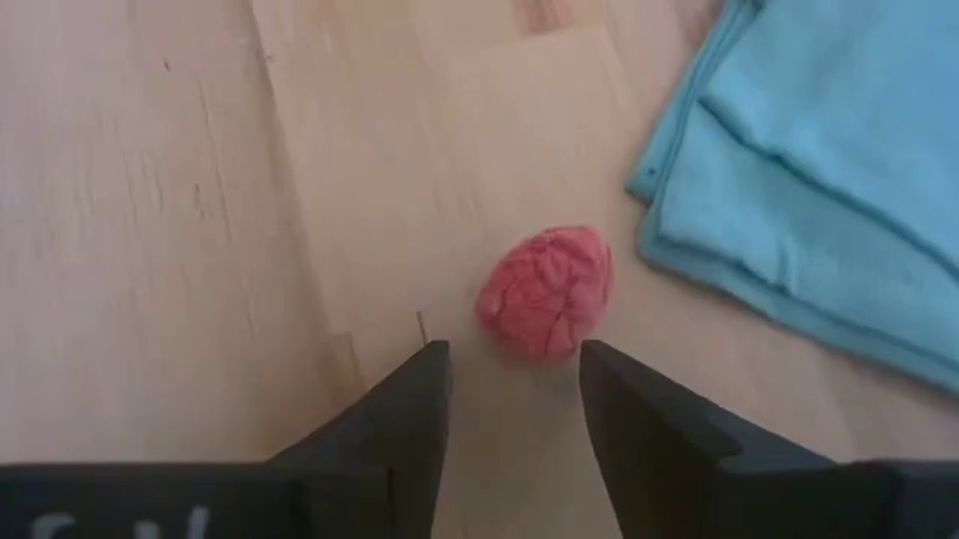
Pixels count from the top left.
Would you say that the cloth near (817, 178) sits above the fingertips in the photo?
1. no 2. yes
2
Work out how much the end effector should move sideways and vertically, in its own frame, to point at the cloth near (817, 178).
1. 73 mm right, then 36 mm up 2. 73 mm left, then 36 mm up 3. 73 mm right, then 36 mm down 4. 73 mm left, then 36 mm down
1
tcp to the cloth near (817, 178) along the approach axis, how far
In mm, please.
23 mm
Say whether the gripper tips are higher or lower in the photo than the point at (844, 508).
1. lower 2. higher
2
